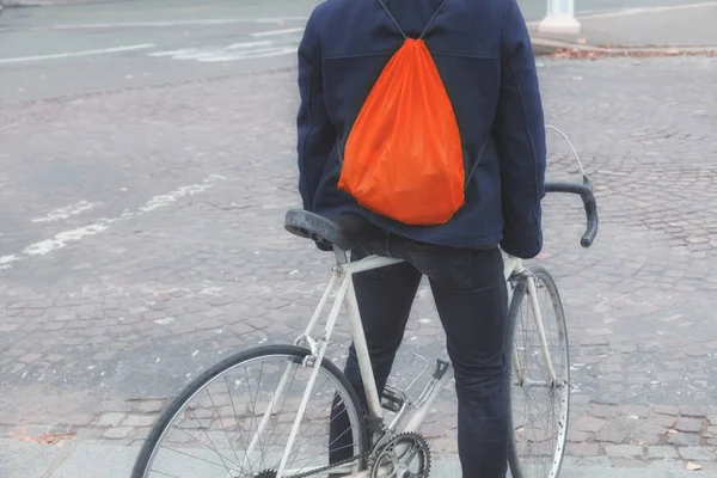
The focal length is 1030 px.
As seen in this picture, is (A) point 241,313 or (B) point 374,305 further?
(A) point 241,313

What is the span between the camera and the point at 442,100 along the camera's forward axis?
8.14 feet

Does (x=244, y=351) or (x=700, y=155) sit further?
(x=700, y=155)

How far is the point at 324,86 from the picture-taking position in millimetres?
2635

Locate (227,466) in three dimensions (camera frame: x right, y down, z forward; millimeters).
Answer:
(-354, 616, 2801)

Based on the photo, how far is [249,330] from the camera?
16.2 ft

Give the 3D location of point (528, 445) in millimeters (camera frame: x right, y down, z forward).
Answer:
(550, 665, 3340)

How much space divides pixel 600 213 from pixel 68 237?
132 inches

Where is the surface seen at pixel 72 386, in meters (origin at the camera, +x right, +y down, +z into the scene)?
(-1.22, 0.63, 4.41)

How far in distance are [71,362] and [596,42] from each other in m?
11.5

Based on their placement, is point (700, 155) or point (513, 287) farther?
point (700, 155)

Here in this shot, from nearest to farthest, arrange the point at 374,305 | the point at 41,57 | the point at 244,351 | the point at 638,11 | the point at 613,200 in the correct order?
the point at 244,351
the point at 374,305
the point at 613,200
the point at 41,57
the point at 638,11

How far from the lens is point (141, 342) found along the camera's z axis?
15.9 feet

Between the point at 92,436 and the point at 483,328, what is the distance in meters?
1.87

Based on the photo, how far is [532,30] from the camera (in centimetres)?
1589

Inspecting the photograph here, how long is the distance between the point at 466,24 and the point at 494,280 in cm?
68

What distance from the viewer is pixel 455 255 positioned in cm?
265

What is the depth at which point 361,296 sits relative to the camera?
2.91 metres

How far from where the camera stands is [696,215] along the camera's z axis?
6422mm

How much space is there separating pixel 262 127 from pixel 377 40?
726cm

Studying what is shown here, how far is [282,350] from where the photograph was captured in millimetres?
2510

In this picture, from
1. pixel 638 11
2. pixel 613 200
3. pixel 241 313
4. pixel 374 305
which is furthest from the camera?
pixel 638 11

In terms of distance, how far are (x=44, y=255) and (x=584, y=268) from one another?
3.14m
